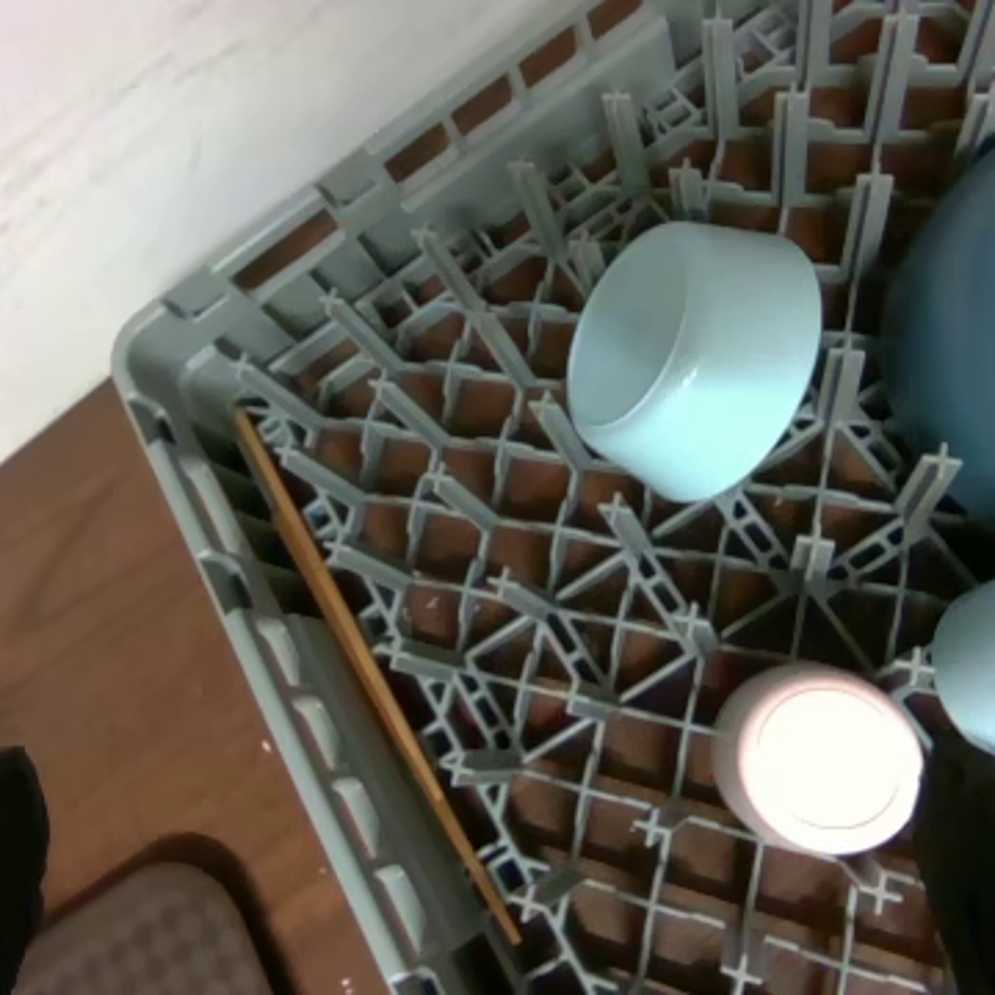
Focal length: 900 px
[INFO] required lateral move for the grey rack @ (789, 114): right
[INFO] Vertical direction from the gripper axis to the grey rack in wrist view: up
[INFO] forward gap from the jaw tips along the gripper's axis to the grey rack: 34.3 cm
